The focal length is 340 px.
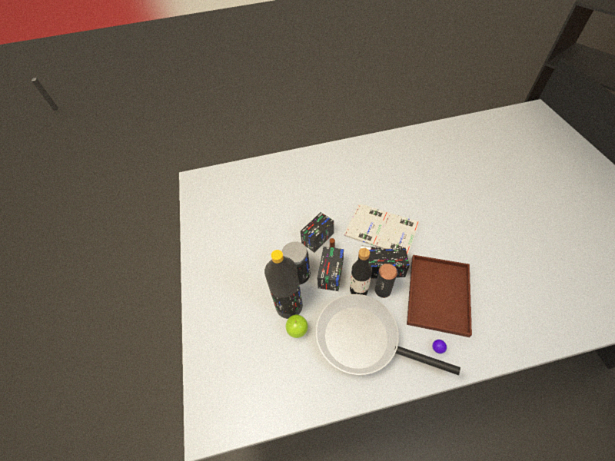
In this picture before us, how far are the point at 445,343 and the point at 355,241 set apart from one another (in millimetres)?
443

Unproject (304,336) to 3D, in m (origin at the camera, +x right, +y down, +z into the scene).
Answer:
(-0.011, 0.325, 1.052)

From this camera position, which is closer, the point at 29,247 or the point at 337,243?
the point at 337,243

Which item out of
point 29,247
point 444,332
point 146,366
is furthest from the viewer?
point 29,247

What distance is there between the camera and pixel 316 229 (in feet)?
3.903

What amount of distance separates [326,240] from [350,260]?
4.54 inches

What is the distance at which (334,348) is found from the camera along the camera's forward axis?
1022 mm

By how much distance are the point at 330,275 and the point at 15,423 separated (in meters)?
1.751

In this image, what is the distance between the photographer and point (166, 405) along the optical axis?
1.654 meters

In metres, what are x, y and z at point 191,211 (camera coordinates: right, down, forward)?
(-0.465, -0.075, 1.376)

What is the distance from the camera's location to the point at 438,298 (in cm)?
109.7

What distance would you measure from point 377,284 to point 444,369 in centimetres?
29.2

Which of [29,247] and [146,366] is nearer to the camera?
[146,366]

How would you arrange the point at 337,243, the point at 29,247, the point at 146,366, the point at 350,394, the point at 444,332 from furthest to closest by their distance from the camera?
1. the point at 29,247
2. the point at 146,366
3. the point at 337,243
4. the point at 444,332
5. the point at 350,394

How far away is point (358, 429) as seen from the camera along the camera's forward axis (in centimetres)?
154.8

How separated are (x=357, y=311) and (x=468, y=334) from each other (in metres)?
0.325

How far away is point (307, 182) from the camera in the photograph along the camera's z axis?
1435 millimetres

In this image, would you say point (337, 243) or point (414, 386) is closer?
point (414, 386)

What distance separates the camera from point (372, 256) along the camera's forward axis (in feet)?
3.659

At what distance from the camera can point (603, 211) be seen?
1262 mm

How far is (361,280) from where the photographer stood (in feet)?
3.329

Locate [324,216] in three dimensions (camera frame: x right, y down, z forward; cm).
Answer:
(5.9, -5.0, 122.2)

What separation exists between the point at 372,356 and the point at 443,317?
0.835ft
